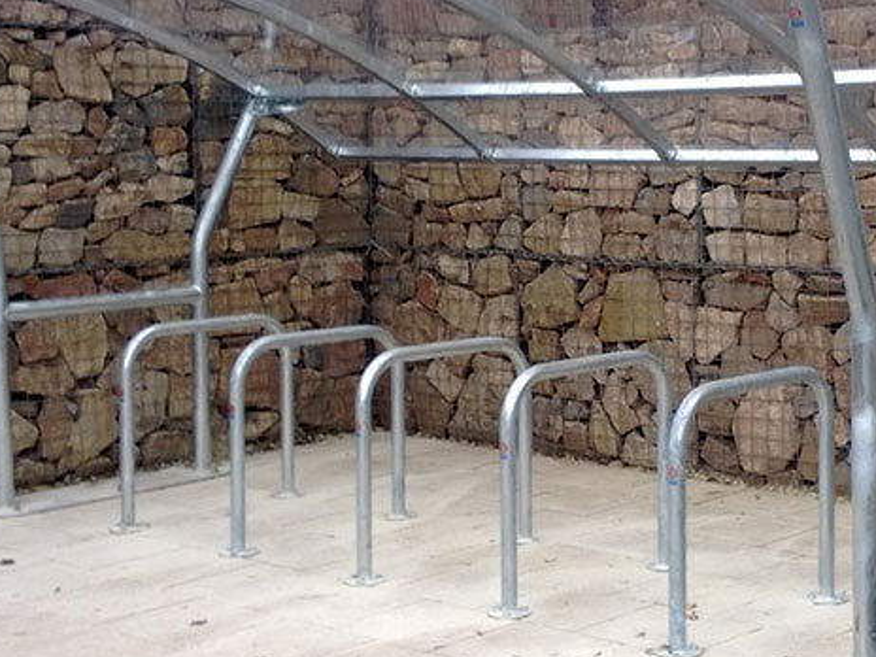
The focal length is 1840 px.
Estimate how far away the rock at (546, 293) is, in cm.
860.2
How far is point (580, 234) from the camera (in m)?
8.445
